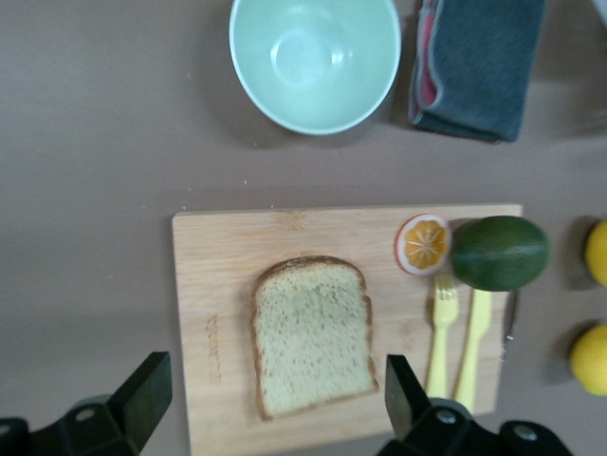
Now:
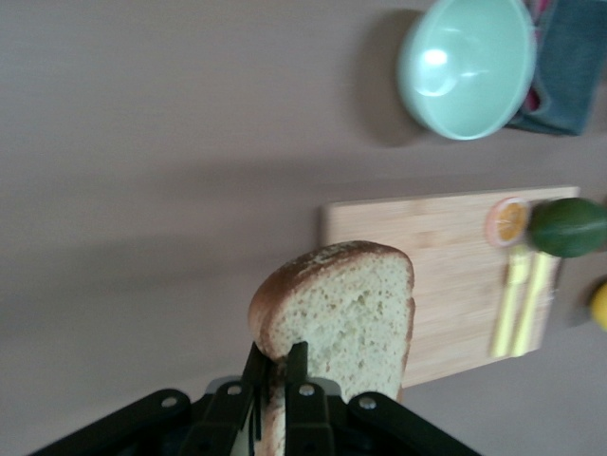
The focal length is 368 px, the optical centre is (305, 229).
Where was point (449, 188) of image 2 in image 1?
[342, 201]
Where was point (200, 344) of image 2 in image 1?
[26, 371]
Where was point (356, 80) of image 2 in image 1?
[201, 70]
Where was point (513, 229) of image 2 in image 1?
[429, 254]
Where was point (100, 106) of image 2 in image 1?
out of view
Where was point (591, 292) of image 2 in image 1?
[570, 341]
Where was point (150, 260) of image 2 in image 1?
out of view
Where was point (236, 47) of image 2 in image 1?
[46, 31]
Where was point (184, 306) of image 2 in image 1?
[2, 324]
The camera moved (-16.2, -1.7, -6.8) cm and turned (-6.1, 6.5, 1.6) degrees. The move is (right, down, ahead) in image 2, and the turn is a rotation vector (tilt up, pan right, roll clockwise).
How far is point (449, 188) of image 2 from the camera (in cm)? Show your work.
Same point in image 1: (342, 201)
Lens distortion: small
Without the rotation = (342, 201) rotated by (6.1, -6.5, -1.6) degrees = (299, 161)
Shift in x = 299 - 449 = -150 px
Pixels from centre = 299 - 305 = -6 px
Depth = (focal length * move right - pixels from centre * move ahead) / shift = (368 * (-16.2) - (-6) * (-6.8)) / (-150) = (-5961.6 - 40.8) / (-150) = -6002.4 / (-150) = 40.0 cm
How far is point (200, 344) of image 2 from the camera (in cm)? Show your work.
Same point in image 1: (26, 371)
Lens distortion: small
Without the rotation = (26, 371) rotated by (6.1, -6.5, -1.6) degrees = (-30, 348)
Shift in x = -30 - 200 = -230 px
Pixels from centre = -30 - 305 = -335 px
Depth = (focal length * move right - pixels from centre * move ahead) / shift = (368 * (-16.2) - (-335) * (-6.8)) / (-230) = (-5961.6 - 2278) / (-230) = -8239.6 / (-230) = 35.8 cm
